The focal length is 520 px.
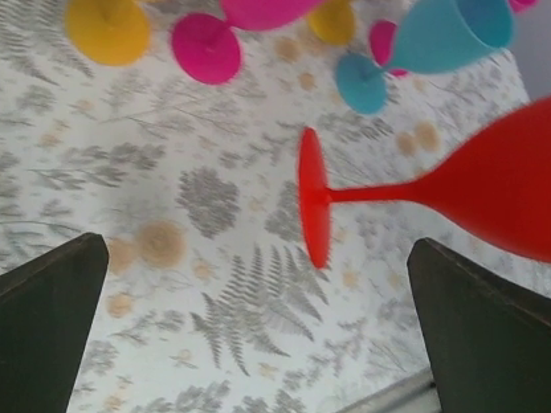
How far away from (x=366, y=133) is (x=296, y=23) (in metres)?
0.142

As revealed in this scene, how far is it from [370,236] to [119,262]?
0.259 m

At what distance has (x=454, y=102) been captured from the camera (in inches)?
26.16

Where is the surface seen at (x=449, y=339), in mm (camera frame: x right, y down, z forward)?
(41, 31, 122)

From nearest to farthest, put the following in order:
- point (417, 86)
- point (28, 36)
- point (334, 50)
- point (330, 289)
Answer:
point (28, 36), point (330, 289), point (334, 50), point (417, 86)

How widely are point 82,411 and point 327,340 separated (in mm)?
219

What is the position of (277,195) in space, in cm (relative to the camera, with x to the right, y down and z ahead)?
(0.2, -1.1, 48.9)

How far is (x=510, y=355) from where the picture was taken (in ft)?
0.304

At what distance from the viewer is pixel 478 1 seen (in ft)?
1.559

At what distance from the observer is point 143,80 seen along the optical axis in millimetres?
444

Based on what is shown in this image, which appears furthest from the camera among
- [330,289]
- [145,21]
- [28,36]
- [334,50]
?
[334,50]

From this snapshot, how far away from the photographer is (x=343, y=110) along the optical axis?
559 millimetres

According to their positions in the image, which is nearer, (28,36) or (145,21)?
(28,36)

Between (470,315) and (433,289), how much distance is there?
2.4 centimetres

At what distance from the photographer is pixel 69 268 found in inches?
4.90

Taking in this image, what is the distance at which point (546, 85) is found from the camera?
30.96 inches

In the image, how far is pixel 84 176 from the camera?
0.399 m

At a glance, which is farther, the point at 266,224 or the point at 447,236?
the point at 447,236

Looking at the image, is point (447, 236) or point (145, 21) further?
point (447, 236)

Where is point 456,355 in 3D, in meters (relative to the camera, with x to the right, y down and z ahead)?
(0.041, 0.034, 0.118)

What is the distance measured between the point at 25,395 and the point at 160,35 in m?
0.414

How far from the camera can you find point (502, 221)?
228 millimetres

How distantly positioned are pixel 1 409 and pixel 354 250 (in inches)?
17.62
